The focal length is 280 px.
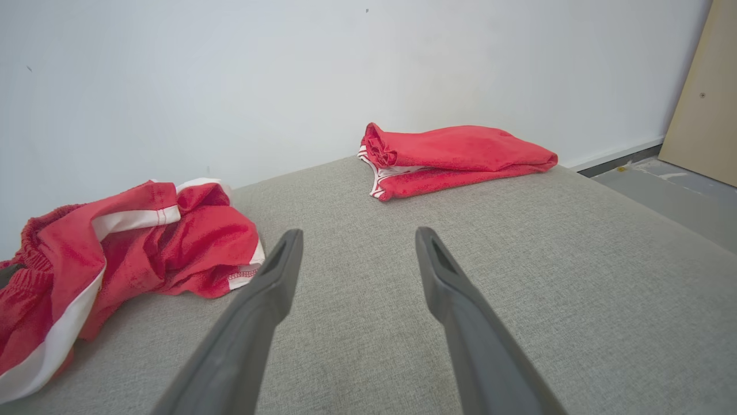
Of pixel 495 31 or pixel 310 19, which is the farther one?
pixel 495 31

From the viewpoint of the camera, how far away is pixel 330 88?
0.542 metres

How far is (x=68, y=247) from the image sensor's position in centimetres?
19.7

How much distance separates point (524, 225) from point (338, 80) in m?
0.452

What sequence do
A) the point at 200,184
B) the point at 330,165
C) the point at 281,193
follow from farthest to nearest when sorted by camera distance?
the point at 330,165, the point at 281,193, the point at 200,184

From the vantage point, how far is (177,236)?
243 millimetres

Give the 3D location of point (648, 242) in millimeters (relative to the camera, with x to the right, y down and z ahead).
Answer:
(217, 11, 209)

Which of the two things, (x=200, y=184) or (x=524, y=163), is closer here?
(x=200, y=184)

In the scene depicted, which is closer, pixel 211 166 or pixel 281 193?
pixel 281 193

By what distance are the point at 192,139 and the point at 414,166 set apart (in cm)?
44.9

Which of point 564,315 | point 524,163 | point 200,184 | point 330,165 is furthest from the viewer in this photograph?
point 330,165

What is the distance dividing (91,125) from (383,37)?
55.1 cm

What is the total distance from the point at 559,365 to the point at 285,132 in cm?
56.0

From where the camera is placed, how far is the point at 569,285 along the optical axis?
0.628ft

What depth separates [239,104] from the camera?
0.516m

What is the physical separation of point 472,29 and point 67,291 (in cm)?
71.0

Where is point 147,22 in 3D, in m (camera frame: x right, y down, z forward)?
(-0.356, -0.330, 0.428)

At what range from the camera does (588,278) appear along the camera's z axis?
193 millimetres

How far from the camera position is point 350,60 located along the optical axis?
0.527 meters

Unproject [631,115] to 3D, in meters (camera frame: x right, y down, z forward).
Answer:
(0.739, -0.317, 0.758)

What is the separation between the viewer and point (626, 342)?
15.7 cm

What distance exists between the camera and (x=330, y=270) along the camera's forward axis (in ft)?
0.768

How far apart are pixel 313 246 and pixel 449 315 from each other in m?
0.198
